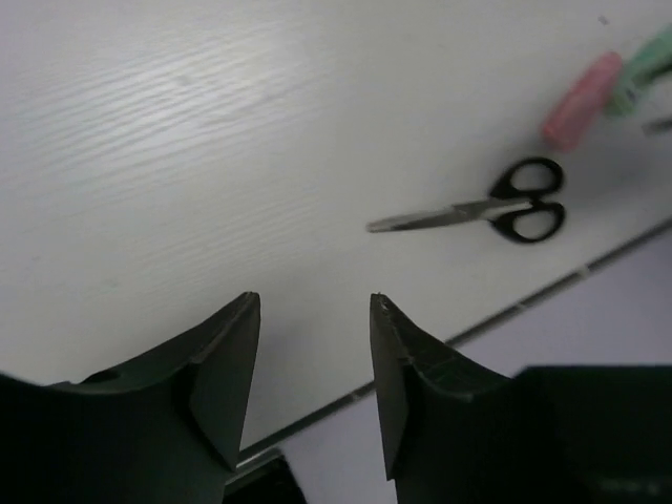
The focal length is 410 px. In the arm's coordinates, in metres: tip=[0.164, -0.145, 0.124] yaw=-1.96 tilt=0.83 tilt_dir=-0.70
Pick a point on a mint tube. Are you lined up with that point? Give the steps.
Mint tube: at (646, 68)
Where the gripper would land, going straight down: (262, 263)
Error right in the picture: about 0.294 m
Error up in the picture: about 0.142 m
Picture right, in the arm's axes = (cos(yaw), sin(yaw)) = (cos(-1.96), sin(-1.96)) = (-0.379, -0.925)
Picture up, in the arm's axes = (-sin(yaw), cos(yaw)) = (0.925, -0.379)
Move = error right * picture right + error up * picture up = 0.294 * (-0.379, -0.925) + 0.142 * (0.925, -0.379) = (0.020, -0.326) m
Target = tip + move = (0.164, -0.145) + (0.020, -0.326) = (0.184, -0.471) m
Distance to move = sqrt(0.020^2 + (-0.326)^2) = 0.327 m
Lined up (within 0.02 m)? 0.327 >= 0.02, so no
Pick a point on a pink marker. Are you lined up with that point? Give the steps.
Pink marker: at (581, 100)
Where the gripper would land, going straight down: (262, 263)
Error right in the picture: about 0.233 m
Error up in the picture: about 0.115 m
Picture right, in the arm's axes = (cos(yaw), sin(yaw)) = (cos(-1.96), sin(-1.96)) = (-0.379, -0.925)
Picture up, in the arm's axes = (-sin(yaw), cos(yaw)) = (0.925, -0.379)
Move = error right * picture right + error up * picture up = 0.233 * (-0.379, -0.925) + 0.115 * (0.925, -0.379) = (0.018, -0.259) m
Target = tip + move = (0.164, -0.145) + (0.018, -0.259) = (0.182, -0.404) m
Distance to move = sqrt(0.018^2 + (-0.259)^2) = 0.260 m
Lined up (within 0.02 m)? 0.260 >= 0.02, so no
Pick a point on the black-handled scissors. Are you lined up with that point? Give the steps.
Black-handled scissors: at (504, 208)
Where the gripper would land, going straight down: (262, 263)
Error right in the picture: about 0.175 m
Error up in the picture: about 0.035 m
Picture right, in the arm's axes = (cos(yaw), sin(yaw)) = (cos(-1.96), sin(-1.96)) = (-0.379, -0.925)
Picture up, in the arm's axes = (-sin(yaw), cos(yaw)) = (0.925, -0.379)
Move = error right * picture right + error up * picture up = 0.175 * (-0.379, -0.925) + 0.035 * (0.925, -0.379) = (-0.034, -0.175) m
Target = tip + move = (0.164, -0.145) + (-0.034, -0.175) = (0.130, -0.320) m
Distance to move = sqrt((-0.034)^2 + (-0.175)^2) = 0.178 m
Lined up (within 0.02 m)? 0.178 >= 0.02, so no
